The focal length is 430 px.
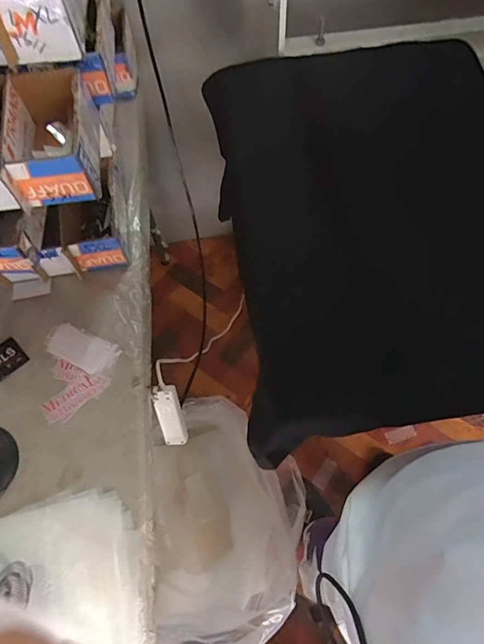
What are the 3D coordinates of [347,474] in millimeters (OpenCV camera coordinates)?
(324, 471, 1282)

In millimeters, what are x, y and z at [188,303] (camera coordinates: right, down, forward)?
(-200, -66, 1597)

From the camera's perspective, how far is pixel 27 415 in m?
0.647

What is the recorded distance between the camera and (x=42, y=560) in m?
0.565

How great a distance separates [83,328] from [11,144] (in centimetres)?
27.8

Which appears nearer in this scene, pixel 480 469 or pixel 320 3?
pixel 480 469

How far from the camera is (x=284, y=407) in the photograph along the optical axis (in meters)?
0.544

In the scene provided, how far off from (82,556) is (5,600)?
100mm

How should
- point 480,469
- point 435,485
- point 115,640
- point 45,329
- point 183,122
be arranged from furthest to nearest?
1. point 183,122
2. point 45,329
3. point 115,640
4. point 435,485
5. point 480,469

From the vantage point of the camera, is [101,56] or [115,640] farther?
[101,56]

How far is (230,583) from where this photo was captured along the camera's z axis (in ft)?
2.643

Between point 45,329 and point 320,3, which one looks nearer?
point 45,329

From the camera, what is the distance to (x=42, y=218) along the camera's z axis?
0.662 m

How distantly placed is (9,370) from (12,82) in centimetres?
41.4

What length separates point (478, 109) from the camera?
707 millimetres

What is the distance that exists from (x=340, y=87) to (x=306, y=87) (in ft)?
0.192

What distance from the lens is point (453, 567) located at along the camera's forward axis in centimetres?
22.6

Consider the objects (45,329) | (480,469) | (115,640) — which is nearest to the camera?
(480,469)

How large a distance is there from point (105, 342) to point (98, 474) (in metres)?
0.204

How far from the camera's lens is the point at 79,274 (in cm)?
72.9

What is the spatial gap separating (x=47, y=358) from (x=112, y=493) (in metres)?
0.240

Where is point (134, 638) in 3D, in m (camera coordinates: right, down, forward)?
(-0.136, 0.401, 0.517)

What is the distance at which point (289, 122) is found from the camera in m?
0.756
